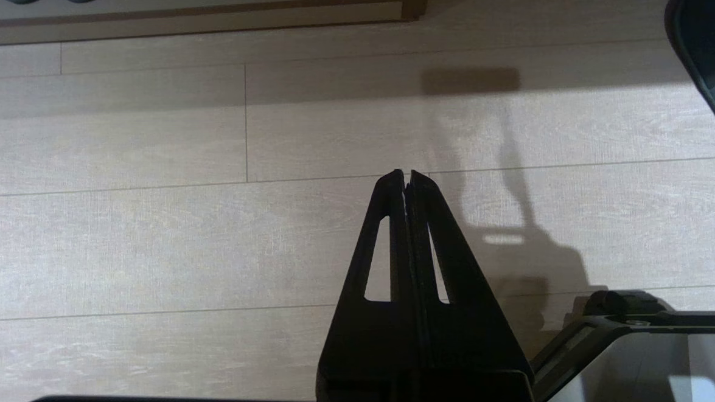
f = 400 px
Checking: how far is point (495, 42) from point (195, 370)?
(A) 1.413 metres
(B) 0.704 metres
(C) 2.838 metres
(D) 0.350 metres
(B) 0.704 metres
From point (628, 98), how far is point (124, 251)?
(A) 1.797 metres
(B) 3.845 metres
(C) 0.840 metres
(C) 0.840 metres
Could you estimate how far point (175, 386) is from the camera?
(A) 0.620 metres
(B) 2.948 metres
(C) 1.352 metres
(D) 0.285 metres
(A) 0.620 metres
Depth reading at point (195, 370)?
(A) 0.620 metres
(B) 0.273 metres
(C) 0.412 metres
(A) 0.620 metres
For this image, is point (3, 320) less than 0.97 metres away from the camera?
(A) No
(B) Yes
(B) Yes
Quick one: depth of point (468, 128)?
(A) 0.300 metres
(B) 0.624 metres
(B) 0.624 metres
the depth at point (495, 42)?
(A) 1.266 metres
(B) 0.156 metres
(C) 0.313 metres
(D) 0.630 metres
(D) 0.630 metres
